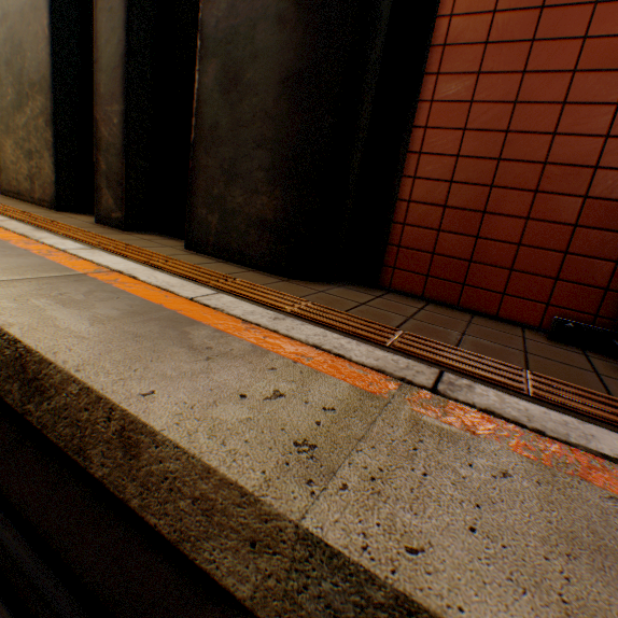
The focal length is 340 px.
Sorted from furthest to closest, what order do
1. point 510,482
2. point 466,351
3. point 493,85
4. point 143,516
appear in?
point 493,85 → point 466,351 → point 143,516 → point 510,482

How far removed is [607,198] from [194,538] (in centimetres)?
290

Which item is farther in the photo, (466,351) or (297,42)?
(297,42)

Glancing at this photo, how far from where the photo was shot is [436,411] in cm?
125

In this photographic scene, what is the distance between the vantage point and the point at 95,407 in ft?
3.59

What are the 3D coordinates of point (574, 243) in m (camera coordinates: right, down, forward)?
(1.82, -0.45, 2.32)

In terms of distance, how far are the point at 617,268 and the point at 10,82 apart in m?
6.97

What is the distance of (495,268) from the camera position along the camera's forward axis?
8.49 ft

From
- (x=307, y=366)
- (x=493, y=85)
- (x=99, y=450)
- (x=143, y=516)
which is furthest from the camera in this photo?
(x=493, y=85)

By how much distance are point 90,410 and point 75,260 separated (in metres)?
1.76

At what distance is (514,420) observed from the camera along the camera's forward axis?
1254 mm

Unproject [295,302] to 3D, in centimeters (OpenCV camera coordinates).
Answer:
(-8, -5, 219)

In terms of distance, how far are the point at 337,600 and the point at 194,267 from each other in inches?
93.4

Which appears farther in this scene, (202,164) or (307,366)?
(202,164)

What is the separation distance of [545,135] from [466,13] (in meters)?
1.05

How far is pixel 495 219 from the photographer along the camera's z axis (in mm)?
2525

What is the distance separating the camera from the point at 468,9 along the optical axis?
237cm

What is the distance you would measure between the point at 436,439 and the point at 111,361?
1133 millimetres

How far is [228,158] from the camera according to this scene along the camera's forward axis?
2.95 m

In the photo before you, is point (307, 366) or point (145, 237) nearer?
point (307, 366)

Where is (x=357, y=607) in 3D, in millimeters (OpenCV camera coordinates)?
(98, 593, 700)

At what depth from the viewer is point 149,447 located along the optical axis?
38.6 inches

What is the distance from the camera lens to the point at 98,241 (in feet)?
9.91
